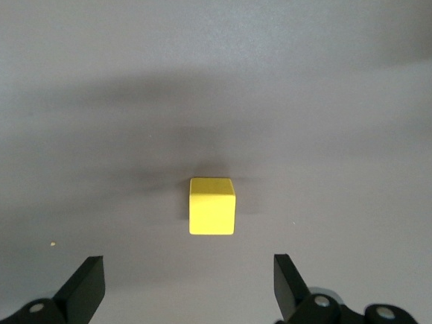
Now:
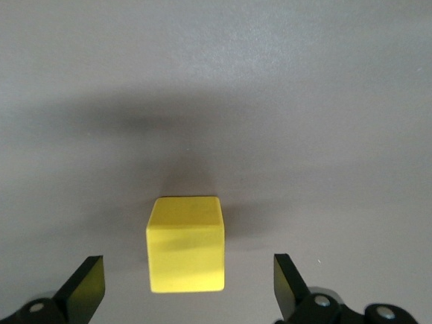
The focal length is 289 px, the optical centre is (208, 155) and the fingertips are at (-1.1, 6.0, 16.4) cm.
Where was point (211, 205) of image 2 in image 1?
[227, 183]
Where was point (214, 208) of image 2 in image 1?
[229, 185]
